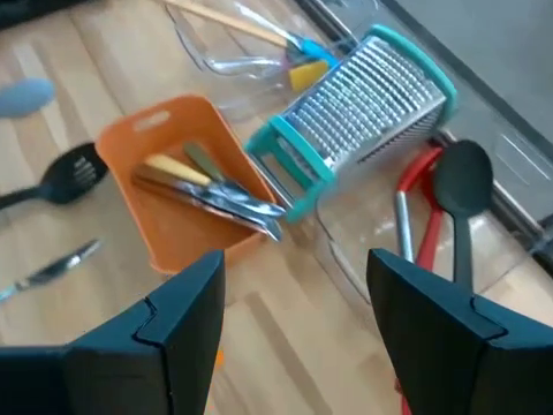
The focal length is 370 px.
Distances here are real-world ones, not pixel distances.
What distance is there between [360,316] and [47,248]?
380mm

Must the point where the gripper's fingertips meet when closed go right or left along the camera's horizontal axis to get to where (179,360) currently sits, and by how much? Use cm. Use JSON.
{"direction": "left", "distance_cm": 2.5}

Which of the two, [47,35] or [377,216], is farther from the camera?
[47,35]

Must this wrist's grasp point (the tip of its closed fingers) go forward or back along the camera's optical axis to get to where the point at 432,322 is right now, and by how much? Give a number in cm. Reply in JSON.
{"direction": "back", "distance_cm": 3.5}

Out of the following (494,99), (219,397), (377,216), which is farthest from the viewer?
(494,99)

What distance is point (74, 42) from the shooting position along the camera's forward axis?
0.583m

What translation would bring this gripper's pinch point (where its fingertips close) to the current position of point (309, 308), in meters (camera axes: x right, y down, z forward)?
(0.030, 0.099, 0.325)

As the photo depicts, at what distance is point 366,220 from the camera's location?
48.3cm

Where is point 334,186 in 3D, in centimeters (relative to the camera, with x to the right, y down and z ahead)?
(6.8, -2.5, 43.9)

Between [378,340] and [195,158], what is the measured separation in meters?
0.311

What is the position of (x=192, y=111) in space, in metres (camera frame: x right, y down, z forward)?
(-0.105, -0.120, 0.466)

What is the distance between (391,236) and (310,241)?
103 millimetres

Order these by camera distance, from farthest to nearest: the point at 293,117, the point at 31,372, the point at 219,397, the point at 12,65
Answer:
the point at 12,65 > the point at 293,117 > the point at 219,397 > the point at 31,372

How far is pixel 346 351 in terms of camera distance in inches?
16.41

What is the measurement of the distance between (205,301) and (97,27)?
66.9cm

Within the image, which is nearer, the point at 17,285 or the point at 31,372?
the point at 31,372

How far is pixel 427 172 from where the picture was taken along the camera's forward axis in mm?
459

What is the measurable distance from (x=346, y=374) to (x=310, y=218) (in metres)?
0.185

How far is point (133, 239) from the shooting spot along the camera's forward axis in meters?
0.456

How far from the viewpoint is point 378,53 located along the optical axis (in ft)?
1.496

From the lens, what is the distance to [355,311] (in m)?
0.436

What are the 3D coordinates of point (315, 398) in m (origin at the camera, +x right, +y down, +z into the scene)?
(0.040, 0.201, 0.395)

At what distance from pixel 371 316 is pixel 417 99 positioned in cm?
25.7

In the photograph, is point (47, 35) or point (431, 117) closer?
point (431, 117)

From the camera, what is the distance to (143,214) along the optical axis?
1.509 feet

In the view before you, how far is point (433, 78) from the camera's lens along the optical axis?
1.442 ft

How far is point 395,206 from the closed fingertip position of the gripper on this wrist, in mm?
329
